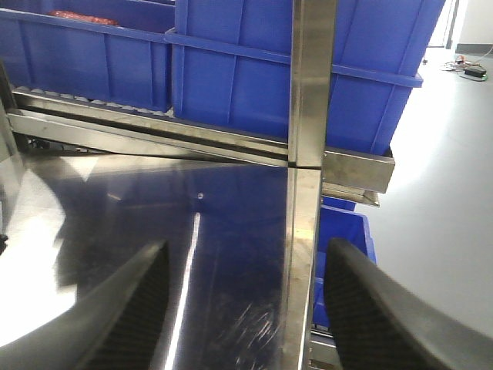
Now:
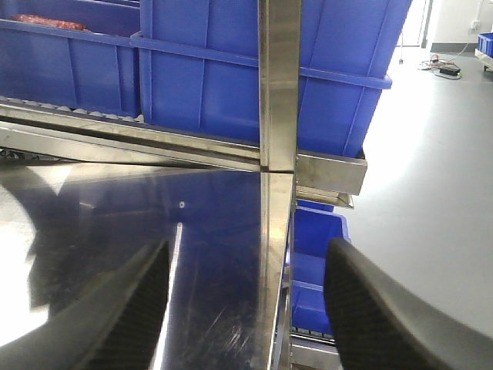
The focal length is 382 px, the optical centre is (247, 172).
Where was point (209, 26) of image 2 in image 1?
[241, 23]
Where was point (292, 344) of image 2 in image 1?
[311, 341]
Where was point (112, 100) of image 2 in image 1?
[143, 94]
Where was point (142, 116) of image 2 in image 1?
[171, 111]
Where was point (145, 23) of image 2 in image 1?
[180, 20]
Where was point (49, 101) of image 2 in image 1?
[83, 94]
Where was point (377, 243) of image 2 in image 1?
[397, 245]
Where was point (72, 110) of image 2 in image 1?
[105, 103]
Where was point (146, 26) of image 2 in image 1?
[181, 23]
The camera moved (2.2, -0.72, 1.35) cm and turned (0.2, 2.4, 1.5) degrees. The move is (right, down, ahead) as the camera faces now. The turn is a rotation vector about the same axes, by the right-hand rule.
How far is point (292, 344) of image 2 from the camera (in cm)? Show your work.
In image 1: (311, 341)
Lens distortion: small
Corrected for the turn = (311, 341) rotated by (-0.2, -2.4, -1.5) degrees = (299, 340)
Parallax in x = 299 − 292 = 7 px, too small to triangulate
Depth by eye ≈ 99.4 cm
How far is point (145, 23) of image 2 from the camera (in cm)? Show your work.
In image 1: (180, 20)
Lens distortion: small
Corrected for the turn = (180, 20) rotated by (-0.2, -2.4, -1.5) degrees = (159, 22)
Parallax in x = 159 − 145 = 14 px
Pixels from centre = 159 − 247 = -88 px
Depth = (focal length × move right − pixels from centre × move ahead) / parallax = (382 × 2.2 − (-88) × 1.35) / 14 = (840.4 − (-118.8)) / 14 = 959.2 / 14 = 68.5 cm
